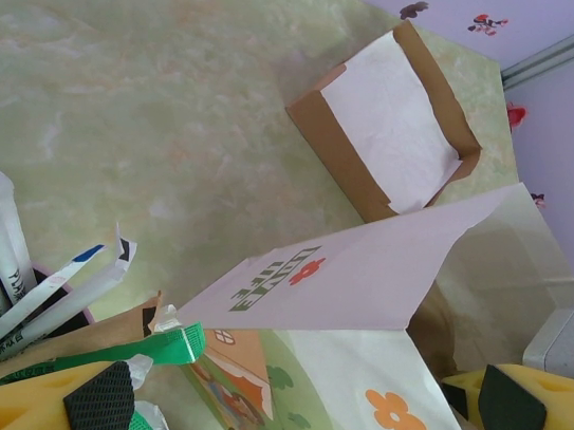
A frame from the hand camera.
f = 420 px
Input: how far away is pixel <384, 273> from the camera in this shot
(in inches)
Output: 8
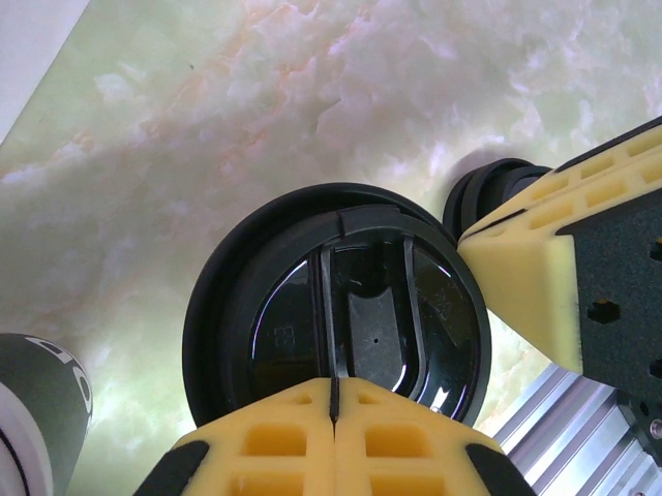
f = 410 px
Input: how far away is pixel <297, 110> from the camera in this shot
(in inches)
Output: 9
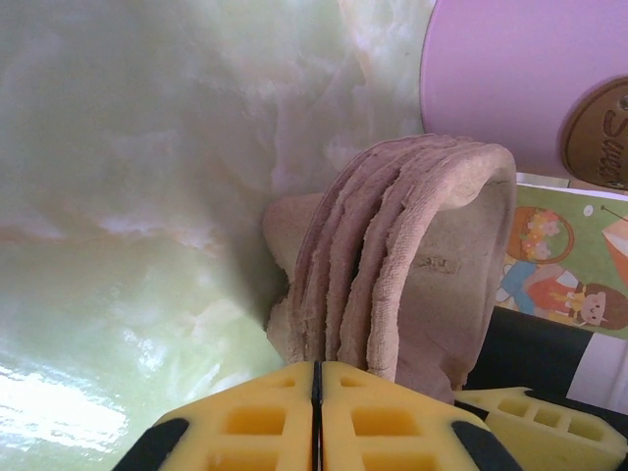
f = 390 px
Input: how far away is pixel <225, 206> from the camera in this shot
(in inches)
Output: 5
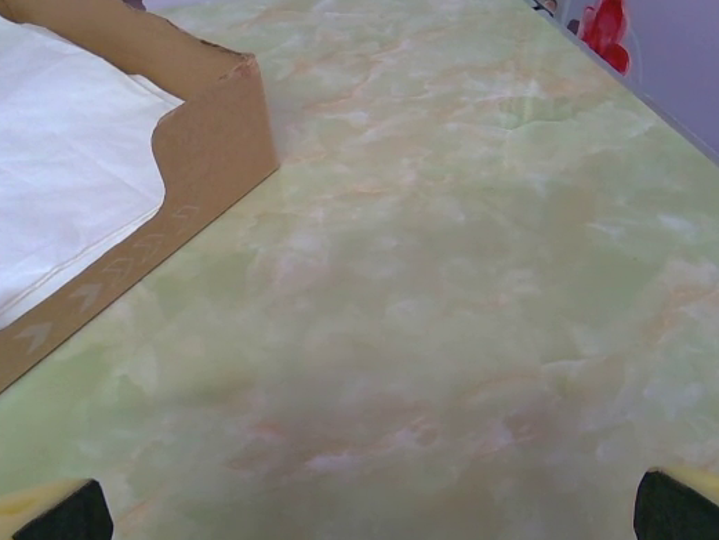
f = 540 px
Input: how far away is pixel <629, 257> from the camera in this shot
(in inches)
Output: 8
